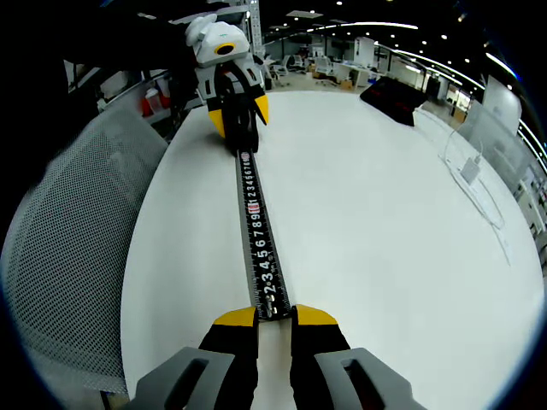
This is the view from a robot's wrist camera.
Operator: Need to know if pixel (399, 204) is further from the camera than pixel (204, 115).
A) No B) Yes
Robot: A) No
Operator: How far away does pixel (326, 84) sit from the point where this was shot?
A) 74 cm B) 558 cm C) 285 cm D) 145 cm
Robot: C) 285 cm
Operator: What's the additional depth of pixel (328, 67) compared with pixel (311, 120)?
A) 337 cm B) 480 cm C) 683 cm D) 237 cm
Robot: D) 237 cm
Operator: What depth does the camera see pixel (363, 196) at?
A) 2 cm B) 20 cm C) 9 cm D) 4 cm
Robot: B) 20 cm
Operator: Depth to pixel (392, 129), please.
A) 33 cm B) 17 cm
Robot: A) 33 cm
